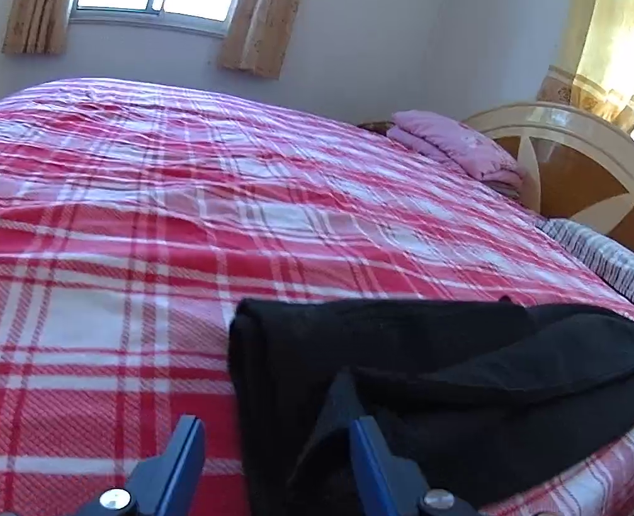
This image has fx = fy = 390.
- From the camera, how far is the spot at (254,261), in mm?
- Approx. 261 millimetres
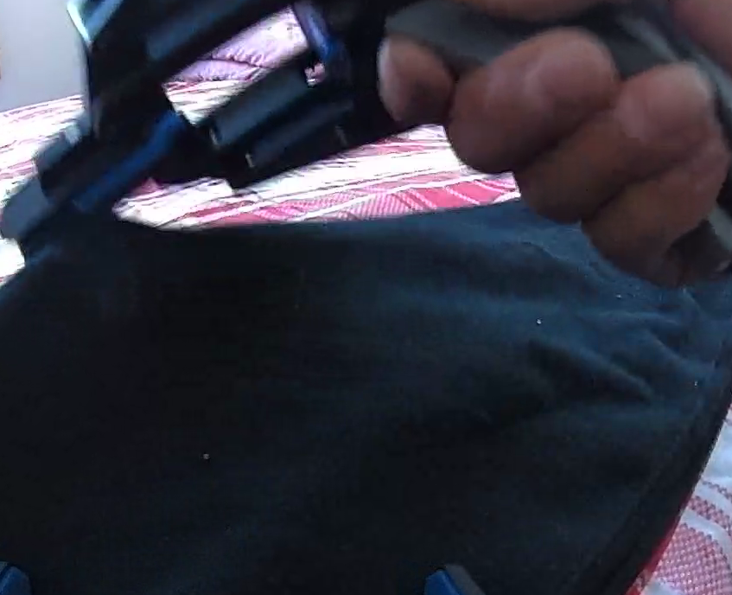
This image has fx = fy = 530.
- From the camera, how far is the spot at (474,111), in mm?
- Approx. 99 millimetres
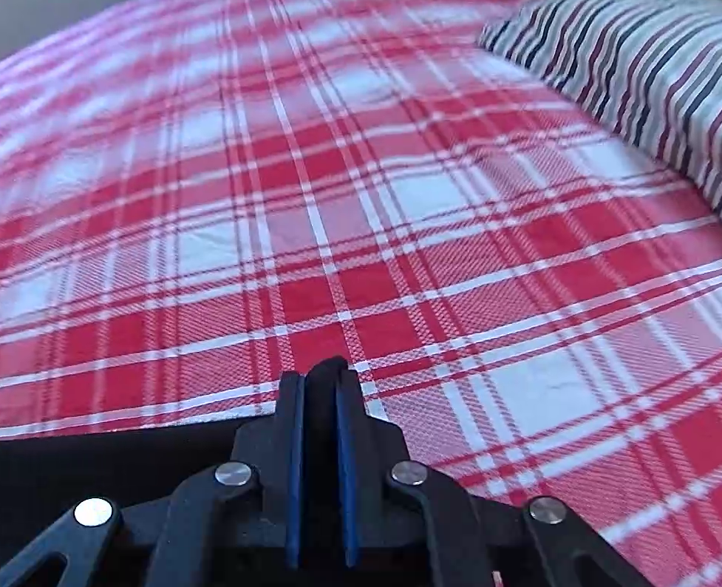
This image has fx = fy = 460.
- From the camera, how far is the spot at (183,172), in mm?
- Approx. 378 millimetres
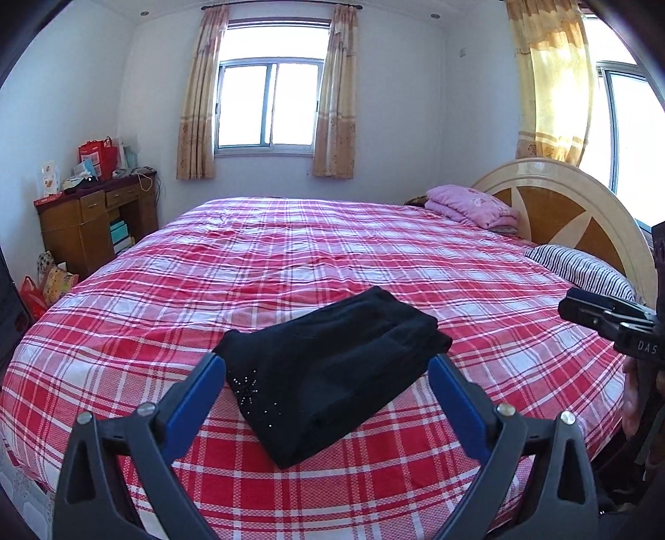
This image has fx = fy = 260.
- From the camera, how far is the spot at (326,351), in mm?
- Approx. 291 millimetres
